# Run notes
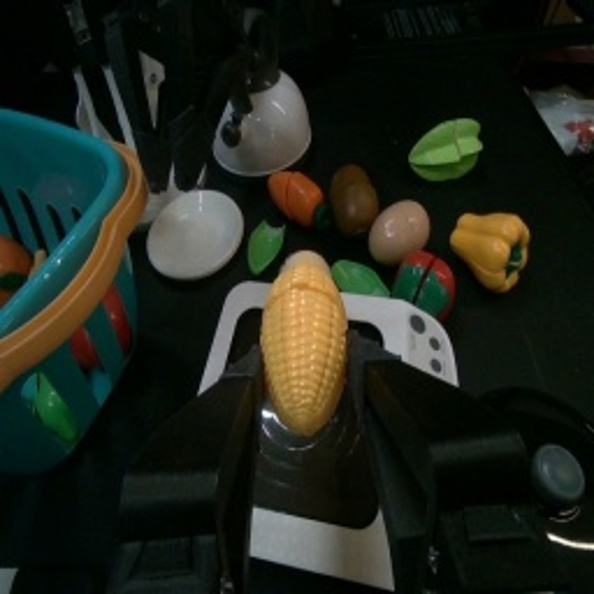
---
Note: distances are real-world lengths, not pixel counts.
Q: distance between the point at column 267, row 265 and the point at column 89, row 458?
18.7 cm
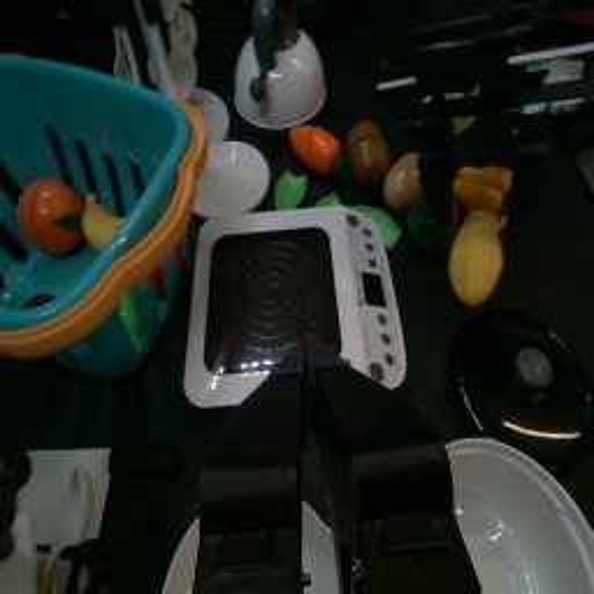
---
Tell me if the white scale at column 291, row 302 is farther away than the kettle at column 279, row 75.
no
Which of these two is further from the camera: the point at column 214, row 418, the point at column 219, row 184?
the point at column 219, row 184
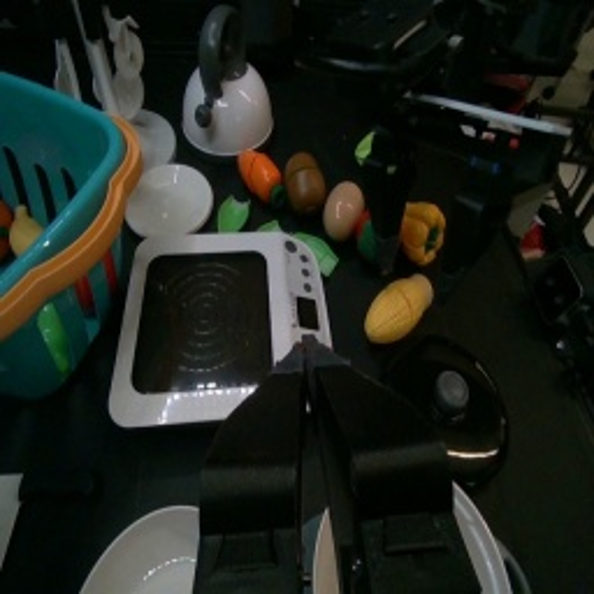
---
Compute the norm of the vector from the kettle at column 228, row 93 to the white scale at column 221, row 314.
22.9 cm
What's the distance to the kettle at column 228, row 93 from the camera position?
43.5 cm
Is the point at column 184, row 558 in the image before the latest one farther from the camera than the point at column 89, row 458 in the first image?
no
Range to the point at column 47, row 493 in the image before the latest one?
27.4 cm
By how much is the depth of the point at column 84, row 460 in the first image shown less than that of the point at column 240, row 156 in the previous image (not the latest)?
15.9 cm
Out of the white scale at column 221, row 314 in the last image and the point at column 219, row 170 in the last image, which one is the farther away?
the point at column 219, row 170 in the last image
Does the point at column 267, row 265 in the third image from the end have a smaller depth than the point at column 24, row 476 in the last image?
no
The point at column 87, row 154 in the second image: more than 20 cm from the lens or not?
yes
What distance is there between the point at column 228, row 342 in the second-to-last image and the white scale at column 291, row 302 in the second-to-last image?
5.8 cm
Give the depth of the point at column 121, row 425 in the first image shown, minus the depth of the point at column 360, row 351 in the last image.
-6.6 cm
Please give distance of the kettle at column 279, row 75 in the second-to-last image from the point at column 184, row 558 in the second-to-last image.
37.5 cm
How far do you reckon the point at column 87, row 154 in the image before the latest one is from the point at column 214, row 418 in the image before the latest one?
22.7 cm
